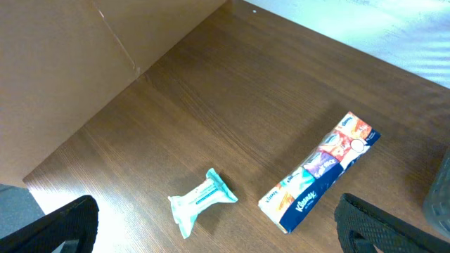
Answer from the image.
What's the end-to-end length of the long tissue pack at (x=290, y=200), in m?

Approximately 0.266 m.

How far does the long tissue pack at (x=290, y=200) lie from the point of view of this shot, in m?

The camera is 0.403 m from the long tissue pack at (x=290, y=200).

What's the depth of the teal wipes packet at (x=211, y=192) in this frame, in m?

I'd estimate 0.437 m.

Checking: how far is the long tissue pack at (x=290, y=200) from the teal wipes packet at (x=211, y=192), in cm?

It comes to 14.4 cm.

